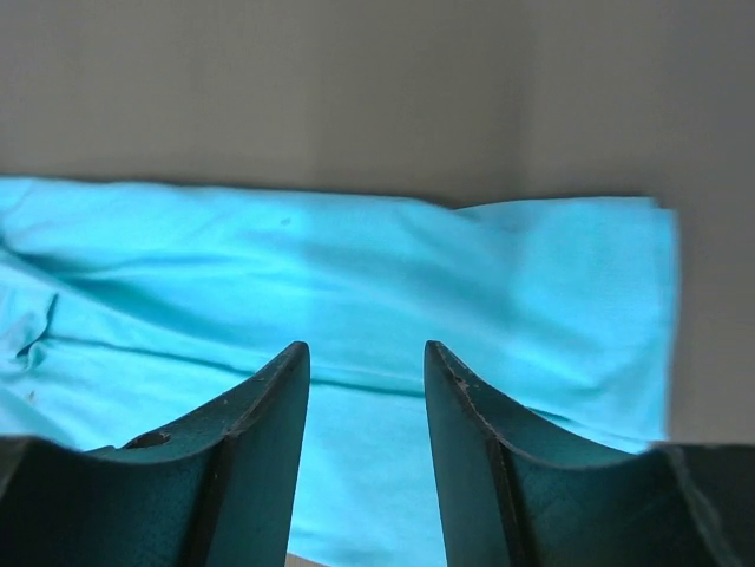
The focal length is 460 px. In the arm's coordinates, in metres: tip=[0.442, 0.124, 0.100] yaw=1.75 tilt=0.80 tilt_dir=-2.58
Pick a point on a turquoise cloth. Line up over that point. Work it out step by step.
Turquoise cloth: pixel (355, 272)
Spot straight below the gripper: (425, 309)
Offset right in the image ≈ -0.035 m
Offset up in the image ≈ 0.016 m
Image right, in the arm's axes = (cos(yaw), sin(yaw)) = (cos(1.75), sin(1.75)) = (-0.178, 0.984)
Image up, in the arm's axes = (-sin(yaw), cos(yaw)) = (-0.984, -0.178)
Move = offset right × image right + offset up × image up = -0.035 × (-0.178, 0.984) + 0.016 × (-0.984, -0.178) = (-0.010, -0.037) m
Target = tip + move = (0.442, 0.124) + (-0.010, -0.037) = (0.432, 0.087) m
Length of the move = √((-0.010)² + (-0.037)²) = 0.038 m
Lined up already (within 0.02 m)? 0.038 ≥ 0.02, so no
